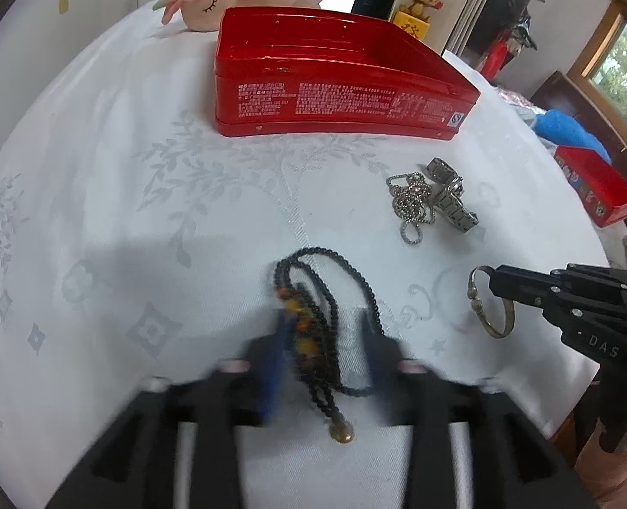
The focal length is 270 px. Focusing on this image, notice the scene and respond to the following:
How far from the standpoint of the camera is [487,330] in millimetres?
152

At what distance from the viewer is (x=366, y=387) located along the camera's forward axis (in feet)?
0.417

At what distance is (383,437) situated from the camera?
114 mm

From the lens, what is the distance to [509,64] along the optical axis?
5.238 ft

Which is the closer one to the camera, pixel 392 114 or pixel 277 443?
pixel 277 443

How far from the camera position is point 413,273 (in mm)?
163

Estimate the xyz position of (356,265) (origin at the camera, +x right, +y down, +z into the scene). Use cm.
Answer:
(2.5, 0.7, 15.9)

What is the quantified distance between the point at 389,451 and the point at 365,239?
0.426ft

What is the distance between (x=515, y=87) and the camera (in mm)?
1723

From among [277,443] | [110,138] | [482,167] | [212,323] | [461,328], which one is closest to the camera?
[277,443]

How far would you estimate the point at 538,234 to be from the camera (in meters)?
0.212

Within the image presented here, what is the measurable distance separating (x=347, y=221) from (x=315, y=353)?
0.087 m

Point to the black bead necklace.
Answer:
(322, 297)

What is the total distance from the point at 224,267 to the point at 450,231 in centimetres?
16.3

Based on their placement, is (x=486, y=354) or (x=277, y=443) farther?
(x=486, y=354)

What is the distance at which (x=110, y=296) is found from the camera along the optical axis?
12.4 cm

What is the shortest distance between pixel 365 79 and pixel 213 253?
0.542 ft

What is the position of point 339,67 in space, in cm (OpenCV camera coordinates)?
(1.7, -13.3, 15.7)
